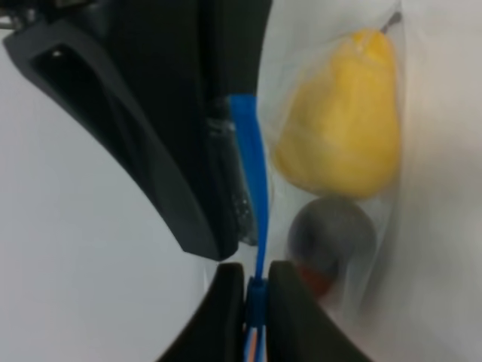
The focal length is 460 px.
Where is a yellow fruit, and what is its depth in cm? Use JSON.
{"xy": [337, 146], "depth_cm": 21.2}
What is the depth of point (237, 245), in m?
0.131
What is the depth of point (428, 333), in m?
0.261
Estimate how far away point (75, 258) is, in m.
0.474
